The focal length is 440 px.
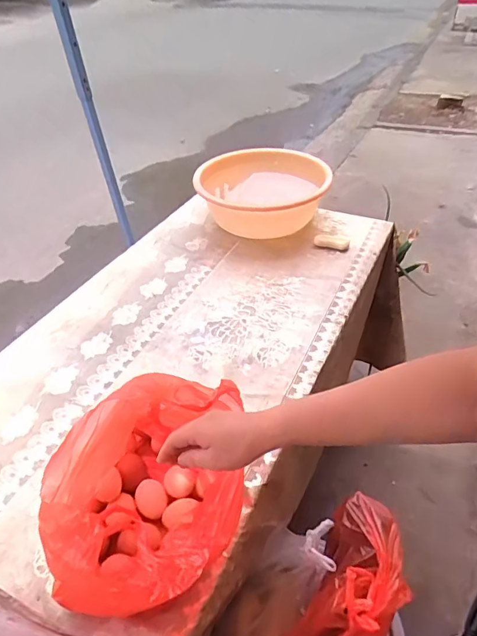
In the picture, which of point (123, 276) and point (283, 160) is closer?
point (123, 276)

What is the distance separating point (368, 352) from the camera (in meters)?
1.427

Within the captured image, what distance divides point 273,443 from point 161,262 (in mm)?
797

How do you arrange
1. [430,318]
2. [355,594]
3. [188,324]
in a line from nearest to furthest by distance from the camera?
[355,594] → [188,324] → [430,318]

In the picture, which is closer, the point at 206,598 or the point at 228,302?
the point at 206,598

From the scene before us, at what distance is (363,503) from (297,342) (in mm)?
317

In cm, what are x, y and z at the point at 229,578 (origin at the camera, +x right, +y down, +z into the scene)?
(-1.2, 34.3, 58.4)

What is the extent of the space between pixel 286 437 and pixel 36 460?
486 mm

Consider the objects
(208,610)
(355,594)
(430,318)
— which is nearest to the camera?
(208,610)

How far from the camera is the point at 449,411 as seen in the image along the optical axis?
382 mm

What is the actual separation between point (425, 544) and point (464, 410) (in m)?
1.105

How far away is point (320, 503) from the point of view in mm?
1336

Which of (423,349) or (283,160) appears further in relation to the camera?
(423,349)

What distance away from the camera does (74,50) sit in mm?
1252

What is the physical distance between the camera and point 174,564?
479mm

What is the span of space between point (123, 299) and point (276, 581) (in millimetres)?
655

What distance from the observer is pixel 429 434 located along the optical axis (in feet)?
1.285

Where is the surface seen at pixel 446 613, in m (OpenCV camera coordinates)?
(0.515, 0.730, 1.083)

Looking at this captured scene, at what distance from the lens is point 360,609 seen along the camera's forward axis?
63.2cm

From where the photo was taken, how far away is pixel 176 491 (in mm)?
625

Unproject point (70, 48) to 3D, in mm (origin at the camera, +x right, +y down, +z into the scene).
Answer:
(-480, -772, 1262)

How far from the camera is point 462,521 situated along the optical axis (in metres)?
1.257

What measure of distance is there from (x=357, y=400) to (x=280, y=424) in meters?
0.078
